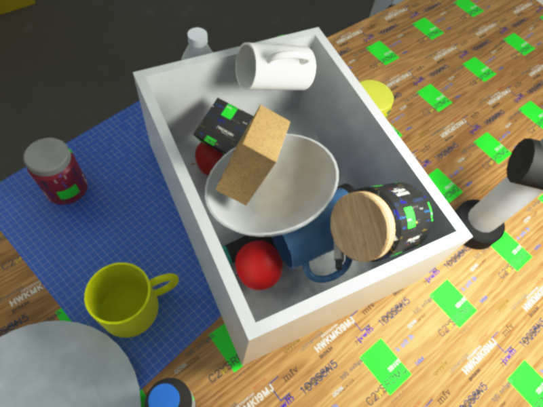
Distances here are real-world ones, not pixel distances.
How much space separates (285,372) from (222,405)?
0.304 ft

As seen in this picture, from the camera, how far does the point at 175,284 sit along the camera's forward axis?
59.0cm

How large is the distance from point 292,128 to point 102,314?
0.447 metres

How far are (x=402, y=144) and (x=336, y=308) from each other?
23.9 cm

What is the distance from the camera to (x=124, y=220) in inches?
26.27

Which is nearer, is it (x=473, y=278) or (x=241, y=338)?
(x=241, y=338)

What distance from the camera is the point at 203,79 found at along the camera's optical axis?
0.645 metres

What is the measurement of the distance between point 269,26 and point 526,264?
1780 mm

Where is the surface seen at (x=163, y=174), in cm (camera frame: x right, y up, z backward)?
(-17.6, 4.7, -69.4)

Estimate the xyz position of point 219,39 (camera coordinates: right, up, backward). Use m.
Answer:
(-0.249, 0.787, -2.034)

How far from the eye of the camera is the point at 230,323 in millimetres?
535

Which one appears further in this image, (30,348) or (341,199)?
(30,348)

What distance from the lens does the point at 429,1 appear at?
1.026 metres

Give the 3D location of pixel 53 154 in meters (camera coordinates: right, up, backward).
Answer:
(-0.308, 0.069, -0.599)

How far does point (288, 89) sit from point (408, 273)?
0.323 m

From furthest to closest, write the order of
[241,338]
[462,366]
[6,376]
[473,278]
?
[473,278] > [462,366] > [6,376] > [241,338]

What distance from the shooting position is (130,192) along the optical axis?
2.271ft

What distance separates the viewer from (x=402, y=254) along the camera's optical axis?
65.2 centimetres

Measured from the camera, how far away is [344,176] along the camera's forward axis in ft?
2.430

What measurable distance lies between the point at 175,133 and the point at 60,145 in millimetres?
184

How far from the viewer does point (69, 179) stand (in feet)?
2.043

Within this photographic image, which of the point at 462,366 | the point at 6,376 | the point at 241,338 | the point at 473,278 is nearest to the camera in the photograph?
the point at 241,338
